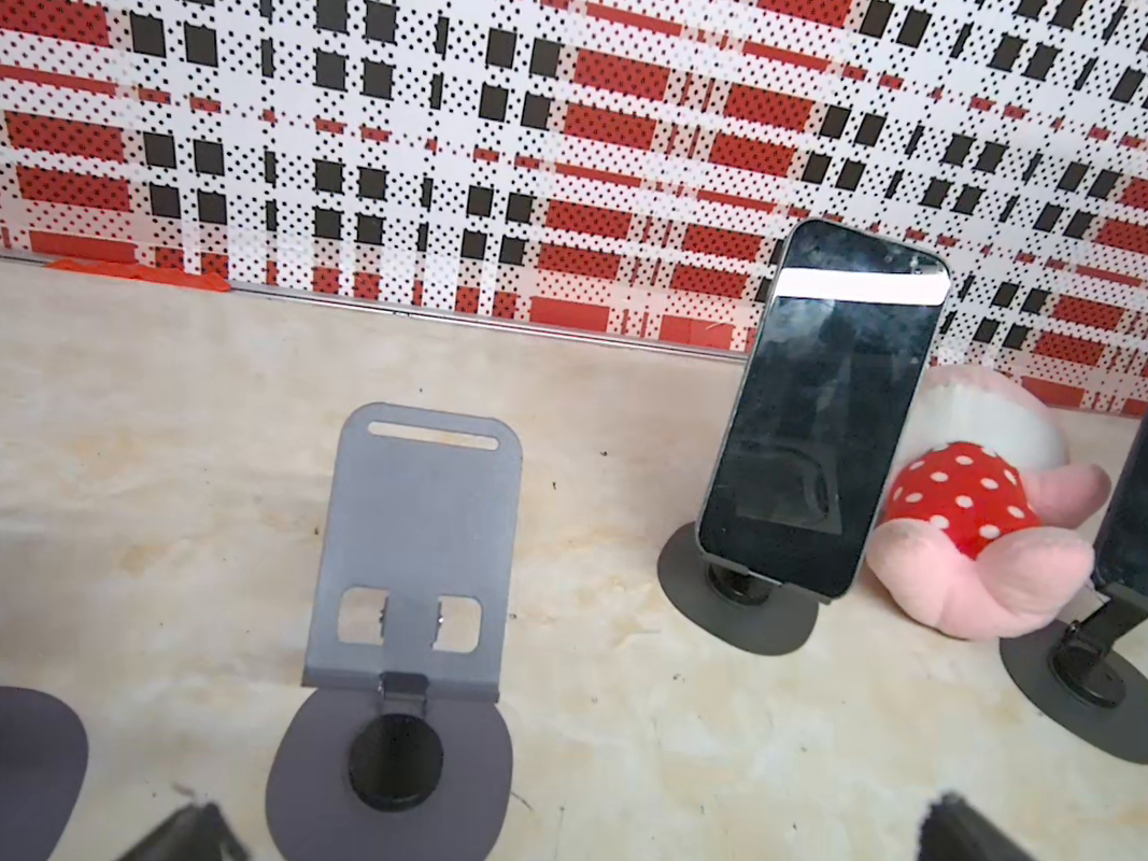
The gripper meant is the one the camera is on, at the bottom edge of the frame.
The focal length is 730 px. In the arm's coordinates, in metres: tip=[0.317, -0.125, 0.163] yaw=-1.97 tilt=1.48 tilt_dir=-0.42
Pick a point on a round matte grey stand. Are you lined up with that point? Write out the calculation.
Round matte grey stand: pixel (767, 626)
Going straight down, the gripper lands: below the image
Error right in the image ~ 0.134 m
Error up in the image ~ 0.202 m
Image right, in the arm's axes = (cos(yaw), sin(yaw)) = (cos(-1.97), sin(-1.97)) = (-0.389, -0.921)
Image up, in the arm's axes = (-sin(yaw), cos(yaw)) = (0.921, -0.389)
Move = error right * image right + error up * image up = 0.134 * (-0.389, -0.921) + 0.202 * (0.921, -0.389) = (0.134, -0.202) m
Goal = tip + move = (0.317, -0.125) + (0.134, -0.202) = (0.451, -0.327) m
Distance to move = sqrt(0.134**2 + (-0.202)**2) = 0.242 m
Lined up (within 0.02 m)? 0.242 >= 0.02, so no
